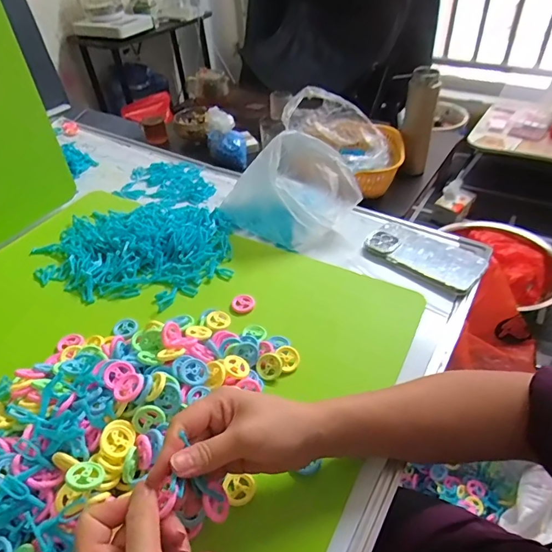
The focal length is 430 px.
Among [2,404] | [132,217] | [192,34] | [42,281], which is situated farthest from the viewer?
[192,34]

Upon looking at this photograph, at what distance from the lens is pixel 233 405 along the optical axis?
0.341 metres

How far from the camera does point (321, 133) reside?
3.023ft

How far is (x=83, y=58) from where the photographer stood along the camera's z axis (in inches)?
61.42

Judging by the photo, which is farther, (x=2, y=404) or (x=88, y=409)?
(x=2, y=404)

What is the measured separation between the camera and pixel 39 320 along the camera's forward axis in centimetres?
55.0

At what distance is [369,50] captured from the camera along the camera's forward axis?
4.428 ft

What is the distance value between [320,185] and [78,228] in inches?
14.83

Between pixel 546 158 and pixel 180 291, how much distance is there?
1260 millimetres

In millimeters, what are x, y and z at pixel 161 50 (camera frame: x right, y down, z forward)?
(-479, -941, 1835)

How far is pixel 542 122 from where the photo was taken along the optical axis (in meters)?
1.383

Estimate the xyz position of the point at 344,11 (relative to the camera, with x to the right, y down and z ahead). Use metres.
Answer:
(0.220, -0.847, 1.406)

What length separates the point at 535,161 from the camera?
1369mm

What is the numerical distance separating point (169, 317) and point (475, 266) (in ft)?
1.351

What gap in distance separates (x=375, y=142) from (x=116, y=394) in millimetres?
723

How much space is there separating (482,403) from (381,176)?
21.87 inches

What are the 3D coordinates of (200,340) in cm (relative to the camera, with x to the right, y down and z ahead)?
(-8.5, 7.3, 48.1)

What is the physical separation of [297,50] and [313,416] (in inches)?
65.48

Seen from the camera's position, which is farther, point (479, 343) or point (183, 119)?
point (183, 119)

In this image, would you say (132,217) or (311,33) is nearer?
(132,217)

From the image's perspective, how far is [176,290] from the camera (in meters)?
0.570

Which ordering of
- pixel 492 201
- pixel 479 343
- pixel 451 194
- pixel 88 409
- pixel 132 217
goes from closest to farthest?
1. pixel 88 409
2. pixel 132 217
3. pixel 479 343
4. pixel 451 194
5. pixel 492 201

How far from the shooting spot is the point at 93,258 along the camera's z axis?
598 mm
